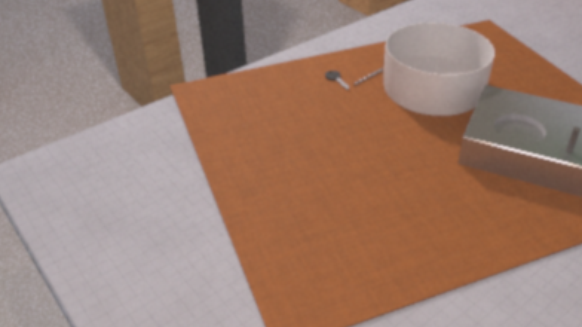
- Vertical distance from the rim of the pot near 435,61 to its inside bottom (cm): 4.9
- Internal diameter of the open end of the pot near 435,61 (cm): 12.8
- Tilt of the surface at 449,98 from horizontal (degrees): 88
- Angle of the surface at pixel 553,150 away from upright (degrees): 89
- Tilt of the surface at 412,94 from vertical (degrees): 2
